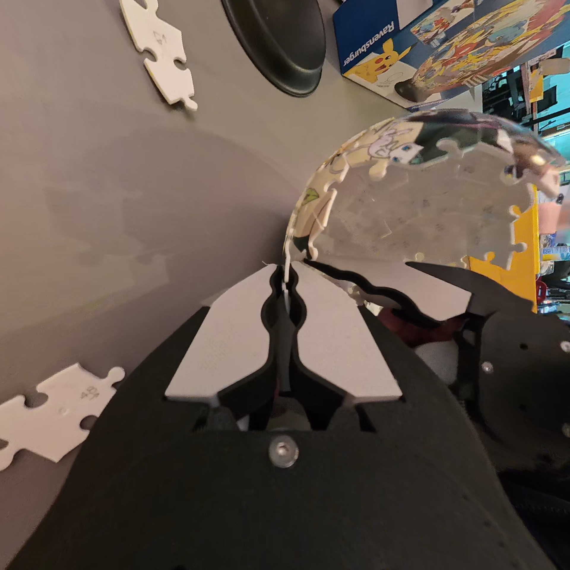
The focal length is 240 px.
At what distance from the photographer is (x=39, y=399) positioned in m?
0.08

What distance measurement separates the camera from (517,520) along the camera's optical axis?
4.4 centimetres

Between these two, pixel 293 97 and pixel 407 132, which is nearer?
pixel 407 132

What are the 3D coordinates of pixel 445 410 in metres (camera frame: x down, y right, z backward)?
(0.031, 0.040, -0.060)

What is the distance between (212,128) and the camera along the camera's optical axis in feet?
0.42

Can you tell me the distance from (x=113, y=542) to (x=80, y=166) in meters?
0.11

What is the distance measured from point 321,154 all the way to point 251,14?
89mm

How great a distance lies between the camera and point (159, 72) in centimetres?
10.9

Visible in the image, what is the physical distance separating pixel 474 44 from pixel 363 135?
0.740 feet

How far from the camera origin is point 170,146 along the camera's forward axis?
4.50 inches

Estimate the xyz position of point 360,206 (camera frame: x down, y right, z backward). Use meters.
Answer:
(-0.046, 0.044, -0.140)

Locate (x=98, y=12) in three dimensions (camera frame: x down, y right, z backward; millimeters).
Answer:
(-110, -75, -96)

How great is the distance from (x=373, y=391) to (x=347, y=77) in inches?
10.44

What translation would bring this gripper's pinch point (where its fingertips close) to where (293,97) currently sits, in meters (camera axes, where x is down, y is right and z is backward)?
(-0.124, 0.006, -0.028)

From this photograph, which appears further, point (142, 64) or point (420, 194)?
point (420, 194)

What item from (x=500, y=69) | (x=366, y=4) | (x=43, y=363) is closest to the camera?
(x=43, y=363)

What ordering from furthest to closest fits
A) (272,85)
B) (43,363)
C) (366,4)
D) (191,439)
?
(366,4) → (272,85) → (43,363) → (191,439)

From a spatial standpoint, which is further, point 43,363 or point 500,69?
point 500,69

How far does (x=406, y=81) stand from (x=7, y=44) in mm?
300

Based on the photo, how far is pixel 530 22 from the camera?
19.6 centimetres

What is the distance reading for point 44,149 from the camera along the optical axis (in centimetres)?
8.5

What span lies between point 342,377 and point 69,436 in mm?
101

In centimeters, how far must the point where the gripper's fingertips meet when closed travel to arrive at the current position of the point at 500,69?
34.3

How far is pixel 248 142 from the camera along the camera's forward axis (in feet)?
0.47

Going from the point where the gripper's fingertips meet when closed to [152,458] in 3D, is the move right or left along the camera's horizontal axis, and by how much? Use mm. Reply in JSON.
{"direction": "left", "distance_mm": 27}

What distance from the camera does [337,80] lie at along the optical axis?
208 mm

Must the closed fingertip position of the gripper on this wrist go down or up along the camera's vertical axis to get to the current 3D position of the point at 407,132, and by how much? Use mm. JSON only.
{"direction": "up", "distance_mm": 48}
